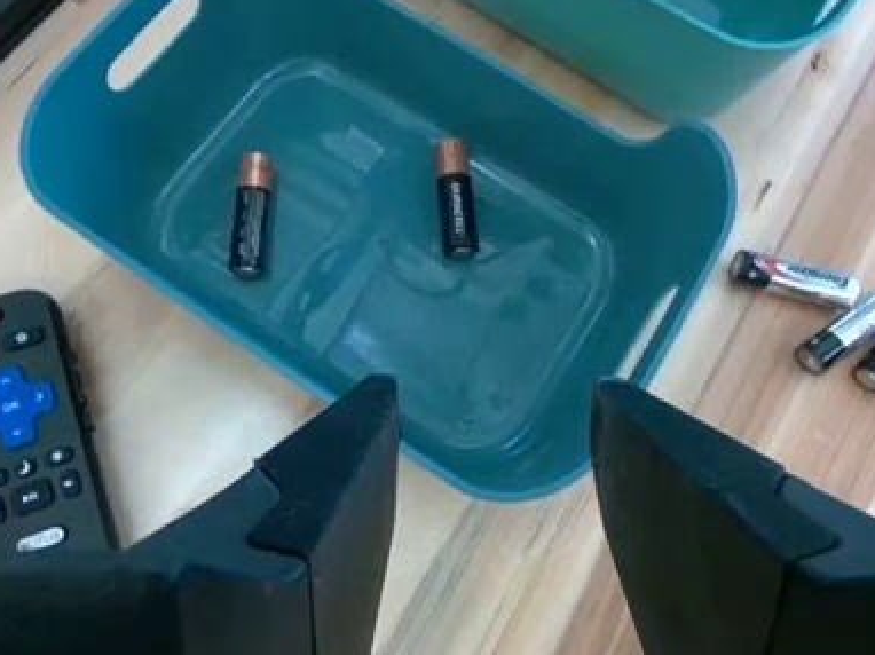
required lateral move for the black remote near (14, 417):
left
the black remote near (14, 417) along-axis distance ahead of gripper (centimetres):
12.5
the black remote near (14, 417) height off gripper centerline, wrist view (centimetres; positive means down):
7.2
